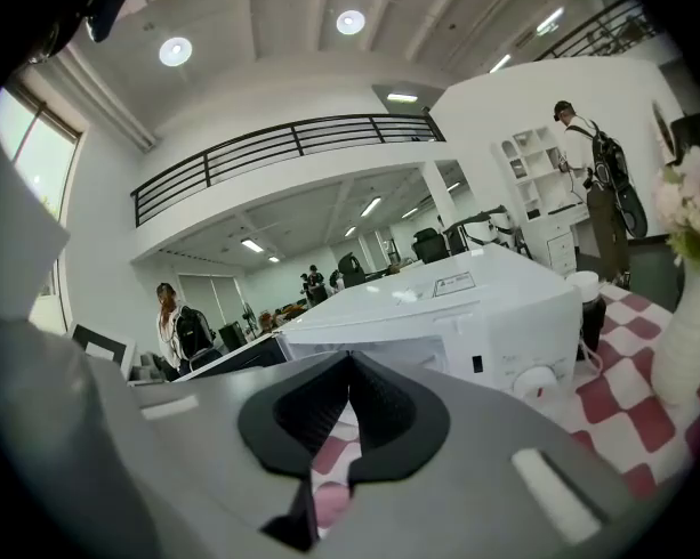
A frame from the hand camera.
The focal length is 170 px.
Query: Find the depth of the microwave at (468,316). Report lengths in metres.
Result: 0.14
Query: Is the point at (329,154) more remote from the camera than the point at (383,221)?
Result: nope
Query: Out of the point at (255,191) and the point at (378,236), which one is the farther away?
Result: point at (378,236)
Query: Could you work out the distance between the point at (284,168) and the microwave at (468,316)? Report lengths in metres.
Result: 2.74
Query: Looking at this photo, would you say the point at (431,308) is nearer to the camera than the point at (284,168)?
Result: yep
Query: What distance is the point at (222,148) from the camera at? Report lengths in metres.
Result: 1.95
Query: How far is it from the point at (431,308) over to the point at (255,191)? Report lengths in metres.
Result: 2.66
